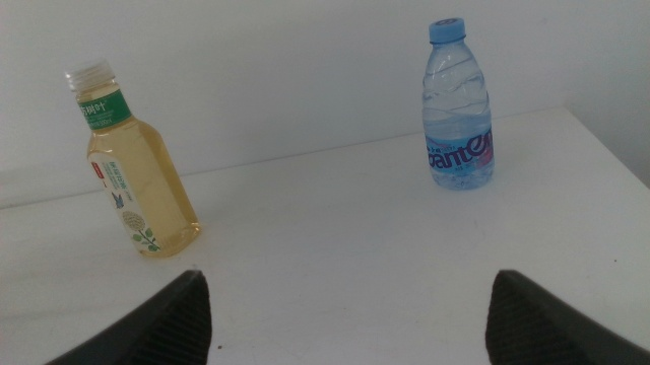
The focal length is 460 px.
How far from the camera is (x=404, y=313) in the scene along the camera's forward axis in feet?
1.100

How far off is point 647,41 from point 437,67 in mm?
300

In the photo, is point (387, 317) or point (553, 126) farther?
point (553, 126)

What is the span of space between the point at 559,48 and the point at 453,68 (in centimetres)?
21.2

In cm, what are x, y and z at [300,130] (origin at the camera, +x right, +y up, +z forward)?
(-2.5, 7.5, 62.6)

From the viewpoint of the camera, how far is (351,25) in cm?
55.2

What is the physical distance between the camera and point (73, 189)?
0.708m

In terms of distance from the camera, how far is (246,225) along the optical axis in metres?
0.506

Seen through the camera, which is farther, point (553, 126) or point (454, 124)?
point (553, 126)

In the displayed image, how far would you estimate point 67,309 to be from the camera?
0.442 m

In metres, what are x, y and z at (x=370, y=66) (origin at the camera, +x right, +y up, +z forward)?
(0.064, 0.149, 0.575)

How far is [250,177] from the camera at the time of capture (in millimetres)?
617

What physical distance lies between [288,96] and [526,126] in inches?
11.72

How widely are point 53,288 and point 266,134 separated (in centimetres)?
31.1

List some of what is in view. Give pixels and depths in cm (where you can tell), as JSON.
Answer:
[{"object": "water bottle", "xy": [459, 106]}, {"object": "tea bottle", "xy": [137, 173], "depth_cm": 44.5}]

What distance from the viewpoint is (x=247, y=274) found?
0.425 meters

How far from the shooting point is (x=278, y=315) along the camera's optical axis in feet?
1.196

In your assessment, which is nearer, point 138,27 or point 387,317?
point 387,317
